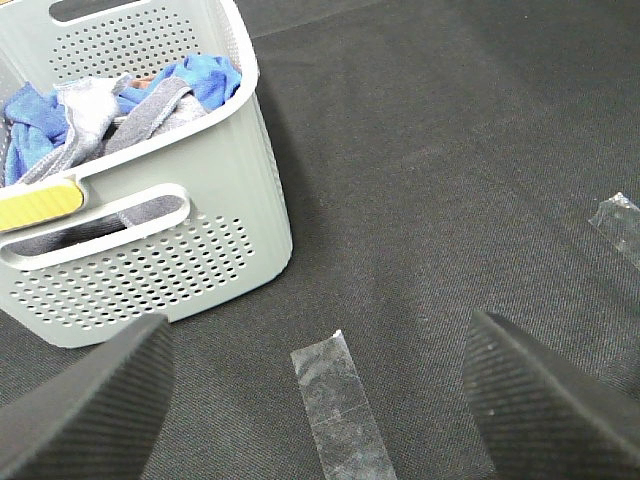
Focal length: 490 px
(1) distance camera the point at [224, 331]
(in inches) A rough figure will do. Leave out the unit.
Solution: 16
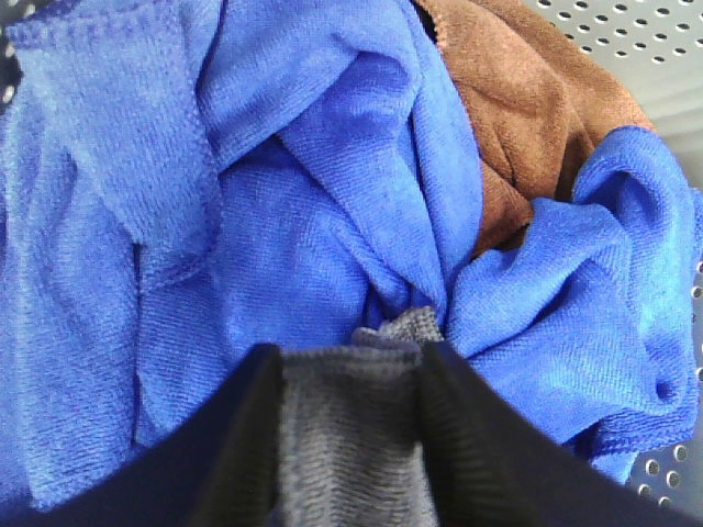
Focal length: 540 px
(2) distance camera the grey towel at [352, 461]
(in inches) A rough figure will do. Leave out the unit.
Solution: 5
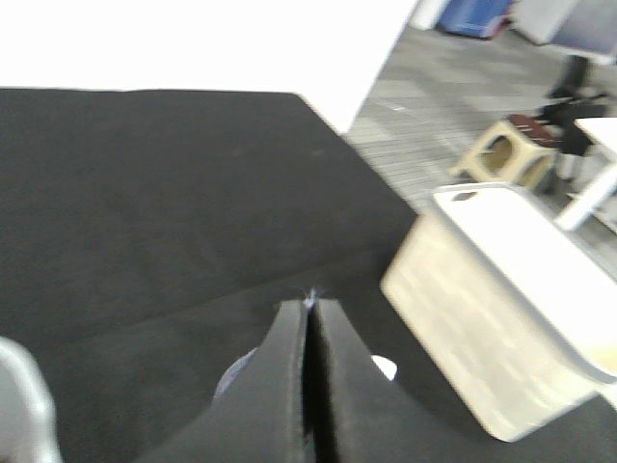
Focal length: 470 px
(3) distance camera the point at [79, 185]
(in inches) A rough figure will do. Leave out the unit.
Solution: 29
